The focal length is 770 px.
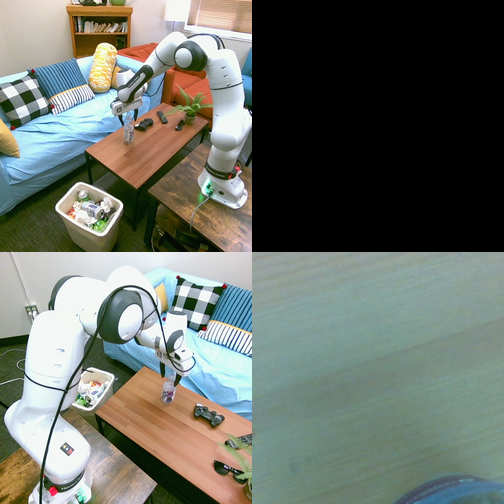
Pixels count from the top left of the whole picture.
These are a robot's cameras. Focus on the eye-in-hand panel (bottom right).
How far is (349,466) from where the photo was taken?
283mm

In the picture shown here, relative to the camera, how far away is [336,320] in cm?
28.4

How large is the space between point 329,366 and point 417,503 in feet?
0.251

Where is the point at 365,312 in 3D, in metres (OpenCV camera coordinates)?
(-0.005, -0.024, 0.286)

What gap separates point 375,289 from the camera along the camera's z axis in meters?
0.287

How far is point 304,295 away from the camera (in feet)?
0.930

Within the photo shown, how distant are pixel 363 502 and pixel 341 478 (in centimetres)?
1.2

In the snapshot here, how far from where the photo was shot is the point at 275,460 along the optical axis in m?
0.280

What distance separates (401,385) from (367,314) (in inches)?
1.14

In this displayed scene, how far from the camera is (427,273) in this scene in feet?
0.948

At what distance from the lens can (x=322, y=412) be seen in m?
0.283

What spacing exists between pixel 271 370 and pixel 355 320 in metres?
0.036

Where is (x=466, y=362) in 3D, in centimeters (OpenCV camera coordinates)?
(3.3, -0.6, 28.9)

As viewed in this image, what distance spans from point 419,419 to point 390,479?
0.025 meters

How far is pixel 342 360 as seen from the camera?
28.4 cm

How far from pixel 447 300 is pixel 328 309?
0.146 feet

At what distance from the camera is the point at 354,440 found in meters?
0.283

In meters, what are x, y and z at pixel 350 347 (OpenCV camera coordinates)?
(-0.010, -0.011, 0.285)
